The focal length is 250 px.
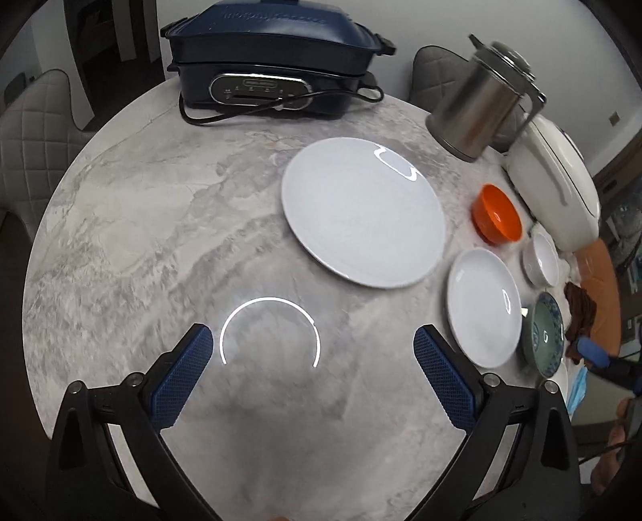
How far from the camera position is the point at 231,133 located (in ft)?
1.052

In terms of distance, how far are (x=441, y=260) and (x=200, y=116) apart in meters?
0.428

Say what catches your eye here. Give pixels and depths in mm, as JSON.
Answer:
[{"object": "large flat white plate", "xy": [363, 213], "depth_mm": 313}, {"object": "round grey marble worktop", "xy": [161, 225], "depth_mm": 246}, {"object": "smaller white plate", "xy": [484, 307], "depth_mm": 303}]

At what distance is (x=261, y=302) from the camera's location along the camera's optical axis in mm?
242

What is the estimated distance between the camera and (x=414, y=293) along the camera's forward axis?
0.933 ft

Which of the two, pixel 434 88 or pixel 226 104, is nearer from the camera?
pixel 226 104

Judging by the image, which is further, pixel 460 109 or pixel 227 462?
pixel 460 109

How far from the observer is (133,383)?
0.061m

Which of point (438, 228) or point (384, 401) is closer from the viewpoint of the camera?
point (384, 401)

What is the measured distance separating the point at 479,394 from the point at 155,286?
272mm

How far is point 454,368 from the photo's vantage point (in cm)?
7.6

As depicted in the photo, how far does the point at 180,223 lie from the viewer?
0.252 metres

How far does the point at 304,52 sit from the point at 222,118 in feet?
0.507

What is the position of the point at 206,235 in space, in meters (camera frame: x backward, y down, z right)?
(-0.254, -0.025, -0.118)

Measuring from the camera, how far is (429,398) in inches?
9.30

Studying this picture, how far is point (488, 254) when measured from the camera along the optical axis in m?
0.328

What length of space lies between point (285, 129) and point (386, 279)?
0.266 m

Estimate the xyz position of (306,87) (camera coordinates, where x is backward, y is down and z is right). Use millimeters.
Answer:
(-298, -246, -10)
